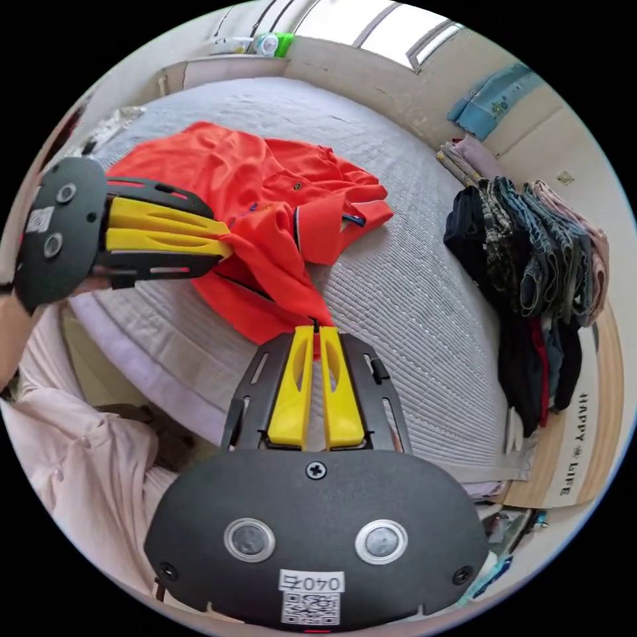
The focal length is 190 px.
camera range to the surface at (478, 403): 31 cm
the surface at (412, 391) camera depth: 26 cm
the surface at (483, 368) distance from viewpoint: 35 cm
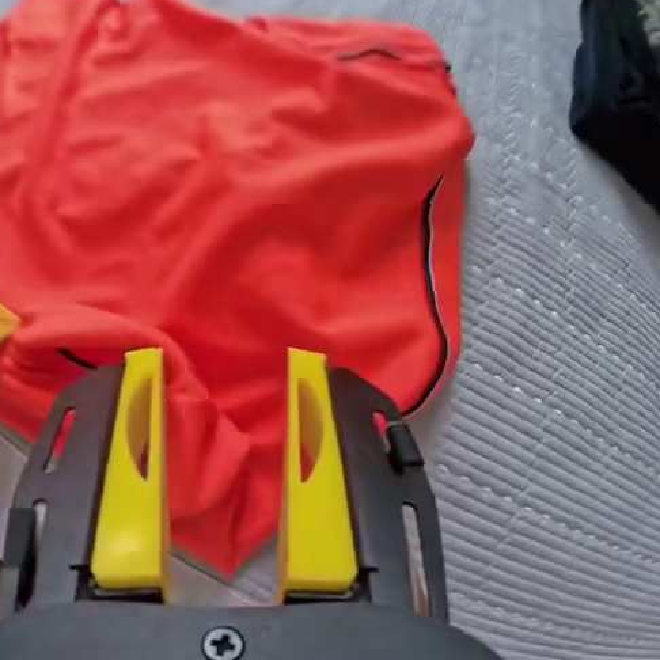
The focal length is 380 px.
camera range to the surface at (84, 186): 25 cm
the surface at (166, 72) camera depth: 30 cm
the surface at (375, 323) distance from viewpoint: 23 cm
